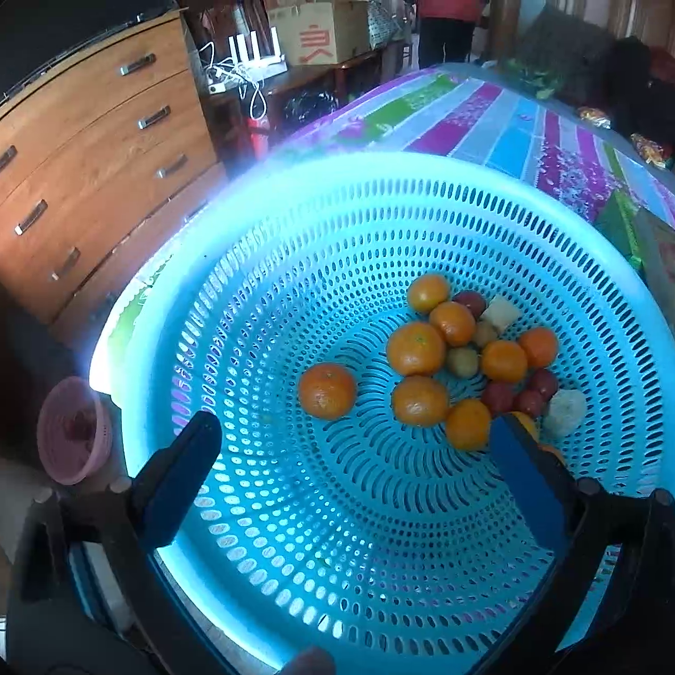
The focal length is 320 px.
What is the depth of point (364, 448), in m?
0.216
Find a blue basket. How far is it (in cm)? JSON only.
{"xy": [359, 537], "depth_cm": 17.8}
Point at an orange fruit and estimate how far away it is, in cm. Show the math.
Location: (327, 390)
Edge pixels: (298, 391), (356, 391)
Span in pixels = 356 − 298 = 58 px
True span ≈ 3.9 cm
Depth = focal length × true span / span in pixels = 320 × 3.9 / 58 = 21.5 cm
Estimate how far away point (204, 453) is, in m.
0.089
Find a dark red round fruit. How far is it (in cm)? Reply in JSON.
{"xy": [498, 397], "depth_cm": 21.7}
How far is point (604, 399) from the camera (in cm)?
19.4
